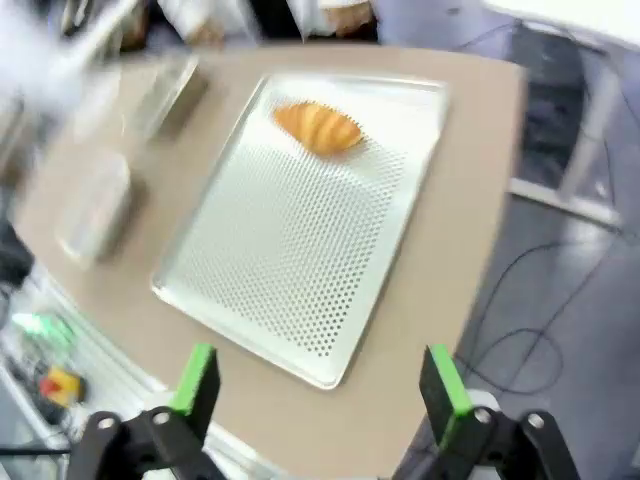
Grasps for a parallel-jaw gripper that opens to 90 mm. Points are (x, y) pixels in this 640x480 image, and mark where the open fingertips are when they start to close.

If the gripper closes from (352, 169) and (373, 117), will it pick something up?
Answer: No

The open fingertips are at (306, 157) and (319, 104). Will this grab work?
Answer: Yes

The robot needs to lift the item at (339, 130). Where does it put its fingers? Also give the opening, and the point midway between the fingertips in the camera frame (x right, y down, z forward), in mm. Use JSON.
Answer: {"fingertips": [[324, 159], [348, 109]], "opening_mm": 83, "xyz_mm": [20, -147, 456]}

